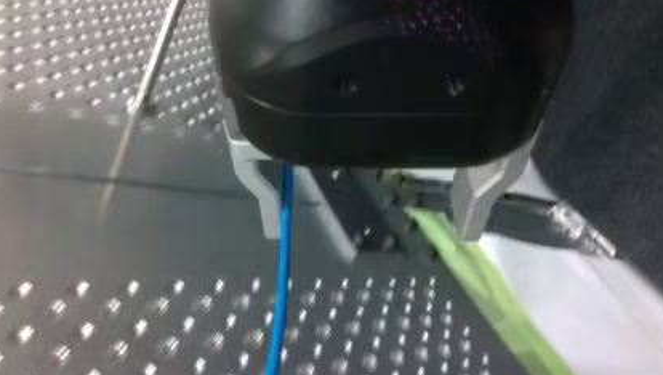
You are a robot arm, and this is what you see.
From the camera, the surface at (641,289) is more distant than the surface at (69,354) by 372 millimetres.
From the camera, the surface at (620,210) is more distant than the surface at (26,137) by 357 millimetres.
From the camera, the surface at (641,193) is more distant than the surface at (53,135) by 327 millimetres.
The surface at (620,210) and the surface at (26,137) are 627 millimetres apart.
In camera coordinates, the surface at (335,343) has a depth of 243 millimetres.
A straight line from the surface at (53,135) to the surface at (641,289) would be 591 millimetres long.
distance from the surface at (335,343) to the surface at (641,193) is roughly 511 millimetres
